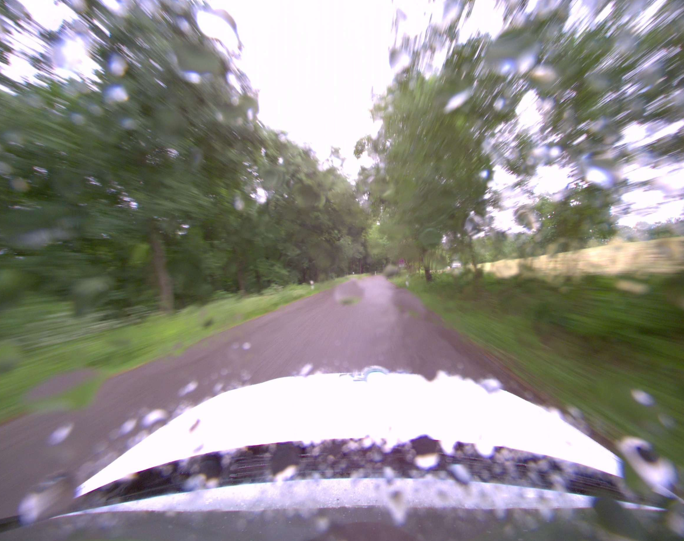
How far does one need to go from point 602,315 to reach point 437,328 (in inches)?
125

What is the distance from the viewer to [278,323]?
8.30m

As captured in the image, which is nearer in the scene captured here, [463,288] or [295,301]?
[463,288]

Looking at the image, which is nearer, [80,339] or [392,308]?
[80,339]

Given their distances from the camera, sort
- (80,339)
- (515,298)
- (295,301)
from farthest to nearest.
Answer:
(295,301) → (515,298) → (80,339)

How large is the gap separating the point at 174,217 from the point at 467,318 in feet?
42.6

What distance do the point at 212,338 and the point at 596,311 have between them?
8016mm

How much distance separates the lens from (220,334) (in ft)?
25.1

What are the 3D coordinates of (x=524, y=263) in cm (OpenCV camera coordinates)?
(780, -31, 1161)

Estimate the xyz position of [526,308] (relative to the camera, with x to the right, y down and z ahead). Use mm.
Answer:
(4658, 929, 6888)

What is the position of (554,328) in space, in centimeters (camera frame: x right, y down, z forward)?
(466, 125, 596)

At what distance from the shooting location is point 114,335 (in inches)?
266

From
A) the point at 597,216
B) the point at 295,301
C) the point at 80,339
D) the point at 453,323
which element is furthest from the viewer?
the point at 295,301

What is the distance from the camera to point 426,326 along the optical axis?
23.9 feet

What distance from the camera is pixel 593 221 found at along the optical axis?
9.55 meters

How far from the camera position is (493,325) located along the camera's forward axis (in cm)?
735

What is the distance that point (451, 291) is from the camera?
1469cm

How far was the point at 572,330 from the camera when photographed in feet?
15.8

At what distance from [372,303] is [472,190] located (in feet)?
18.6

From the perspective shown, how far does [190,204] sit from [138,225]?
3.53 metres

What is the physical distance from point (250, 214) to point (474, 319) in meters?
17.7

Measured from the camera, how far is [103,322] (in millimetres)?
6399

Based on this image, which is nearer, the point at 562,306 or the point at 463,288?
the point at 562,306
